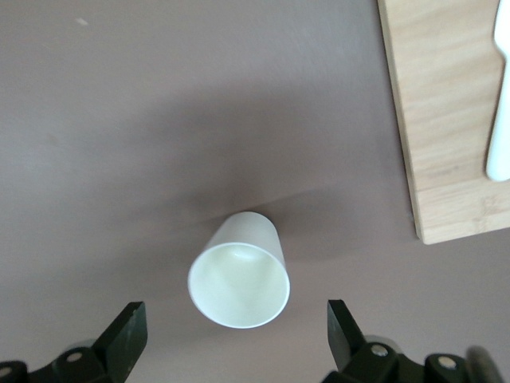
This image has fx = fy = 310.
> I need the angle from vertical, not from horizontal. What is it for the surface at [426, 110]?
89°.
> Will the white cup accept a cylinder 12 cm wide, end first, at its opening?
Nope.
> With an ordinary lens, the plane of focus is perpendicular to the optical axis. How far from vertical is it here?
70°.
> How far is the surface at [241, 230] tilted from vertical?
8°.
